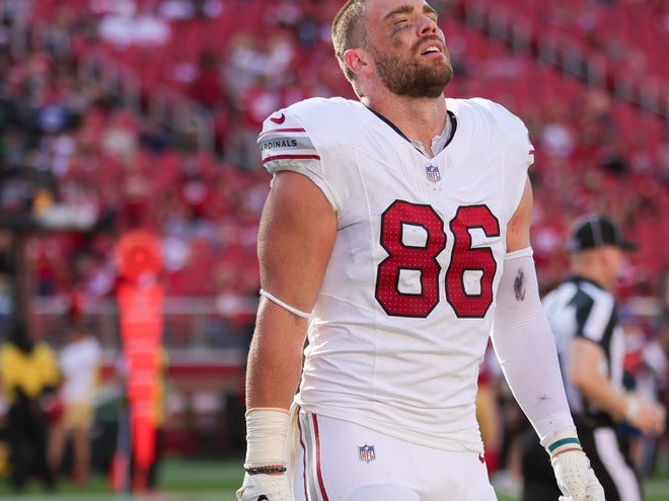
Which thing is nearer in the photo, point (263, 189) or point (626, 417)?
point (626, 417)

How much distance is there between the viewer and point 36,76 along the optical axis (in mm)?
51516

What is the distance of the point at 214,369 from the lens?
47875 millimetres

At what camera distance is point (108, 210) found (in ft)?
157

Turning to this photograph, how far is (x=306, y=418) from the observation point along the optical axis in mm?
8812

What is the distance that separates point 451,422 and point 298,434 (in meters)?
0.42

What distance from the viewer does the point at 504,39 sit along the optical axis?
65374 mm

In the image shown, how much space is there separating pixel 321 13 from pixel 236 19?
1745 millimetres

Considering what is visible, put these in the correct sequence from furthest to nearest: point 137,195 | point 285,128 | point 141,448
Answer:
point 137,195
point 141,448
point 285,128

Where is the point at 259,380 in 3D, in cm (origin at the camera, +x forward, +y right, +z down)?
(862, -18, 31)

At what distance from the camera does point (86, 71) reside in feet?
180

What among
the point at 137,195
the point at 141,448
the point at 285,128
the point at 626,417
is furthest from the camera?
the point at 137,195

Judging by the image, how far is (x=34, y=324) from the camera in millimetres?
45556

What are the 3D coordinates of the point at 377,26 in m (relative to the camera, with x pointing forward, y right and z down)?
(8.99, 0.11, -0.56)

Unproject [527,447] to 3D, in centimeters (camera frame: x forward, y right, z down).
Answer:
(1534, 82, 84)

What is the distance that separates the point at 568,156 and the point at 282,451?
1947 inches

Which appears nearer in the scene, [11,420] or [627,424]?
[627,424]

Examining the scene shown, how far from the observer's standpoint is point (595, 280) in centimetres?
1572

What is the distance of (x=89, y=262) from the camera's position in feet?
153

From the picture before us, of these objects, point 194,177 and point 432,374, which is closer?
point 432,374

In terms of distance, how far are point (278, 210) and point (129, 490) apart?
2895cm

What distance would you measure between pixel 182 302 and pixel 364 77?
38664 mm

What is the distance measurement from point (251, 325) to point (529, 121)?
47.7ft
